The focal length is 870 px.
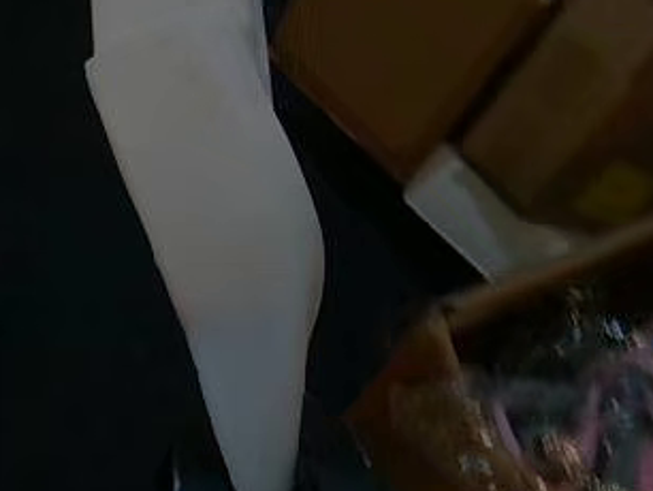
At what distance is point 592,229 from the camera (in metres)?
0.923

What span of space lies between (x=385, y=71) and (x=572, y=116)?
0.205m

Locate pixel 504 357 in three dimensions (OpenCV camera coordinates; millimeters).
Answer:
(111, 72, 578)

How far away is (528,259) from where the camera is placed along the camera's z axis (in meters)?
0.897

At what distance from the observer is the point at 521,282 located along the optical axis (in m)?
0.585

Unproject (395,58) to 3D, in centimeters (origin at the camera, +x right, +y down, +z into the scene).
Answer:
(6.9, -19.5, 96.1)

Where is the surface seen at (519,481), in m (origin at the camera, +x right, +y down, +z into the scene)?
(0.104, 0.130, 0.496)

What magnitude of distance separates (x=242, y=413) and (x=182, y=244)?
16 millimetres

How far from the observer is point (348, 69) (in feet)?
3.274

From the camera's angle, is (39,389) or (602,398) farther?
(39,389)

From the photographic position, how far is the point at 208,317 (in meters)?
0.080

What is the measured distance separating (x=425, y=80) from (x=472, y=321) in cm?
43.6

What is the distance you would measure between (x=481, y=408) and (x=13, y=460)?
0.463 meters

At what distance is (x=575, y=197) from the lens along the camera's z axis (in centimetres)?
89.2

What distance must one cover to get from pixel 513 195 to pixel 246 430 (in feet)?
2.778

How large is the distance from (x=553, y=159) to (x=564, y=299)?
29.6cm

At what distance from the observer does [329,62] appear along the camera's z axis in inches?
39.87

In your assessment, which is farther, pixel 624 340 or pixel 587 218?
pixel 587 218

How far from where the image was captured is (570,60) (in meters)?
0.867

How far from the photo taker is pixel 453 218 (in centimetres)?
94.7
